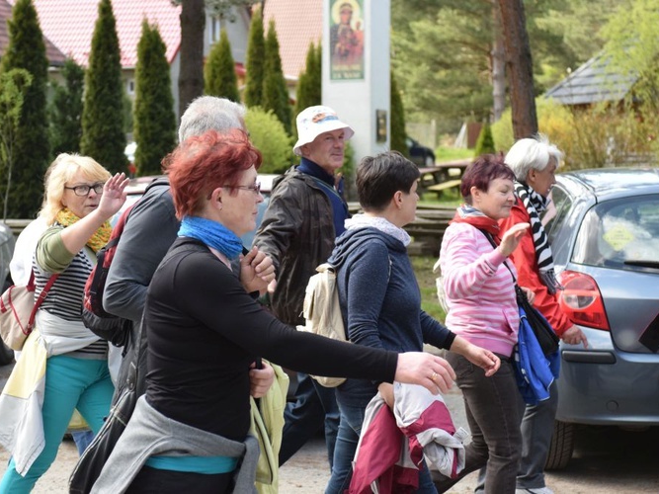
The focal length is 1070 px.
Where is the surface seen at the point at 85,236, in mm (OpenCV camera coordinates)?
(-969, -41, 4275)

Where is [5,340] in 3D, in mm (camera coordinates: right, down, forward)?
(-1415, 408, 4705)

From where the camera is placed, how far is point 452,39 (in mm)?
46014

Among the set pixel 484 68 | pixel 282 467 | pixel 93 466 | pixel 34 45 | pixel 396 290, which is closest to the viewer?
pixel 93 466

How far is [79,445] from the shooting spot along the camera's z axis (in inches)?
200

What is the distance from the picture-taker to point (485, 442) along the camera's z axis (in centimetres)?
467

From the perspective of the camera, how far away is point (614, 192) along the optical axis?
19.4 feet

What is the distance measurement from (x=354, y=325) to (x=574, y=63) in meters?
44.3

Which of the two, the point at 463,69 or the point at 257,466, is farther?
the point at 463,69

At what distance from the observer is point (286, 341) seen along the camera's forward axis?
8.96 ft

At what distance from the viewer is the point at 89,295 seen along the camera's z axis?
399cm

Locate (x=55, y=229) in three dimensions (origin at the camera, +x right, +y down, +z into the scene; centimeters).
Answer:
(-114, -7, 448)

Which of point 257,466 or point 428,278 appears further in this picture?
point 428,278

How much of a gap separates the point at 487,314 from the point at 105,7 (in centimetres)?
2014

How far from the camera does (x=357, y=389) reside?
13.2 ft

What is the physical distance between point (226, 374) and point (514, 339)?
6.74ft

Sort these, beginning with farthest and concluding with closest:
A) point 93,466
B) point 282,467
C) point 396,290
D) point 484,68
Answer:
point 484,68 → point 282,467 → point 396,290 → point 93,466

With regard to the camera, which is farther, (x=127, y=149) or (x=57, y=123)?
(x=127, y=149)

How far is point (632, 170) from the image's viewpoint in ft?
21.4

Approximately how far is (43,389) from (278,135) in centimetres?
1774

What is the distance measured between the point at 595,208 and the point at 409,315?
231 centimetres

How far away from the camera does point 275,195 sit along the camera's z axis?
4.92 meters

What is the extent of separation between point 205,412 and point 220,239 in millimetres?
457
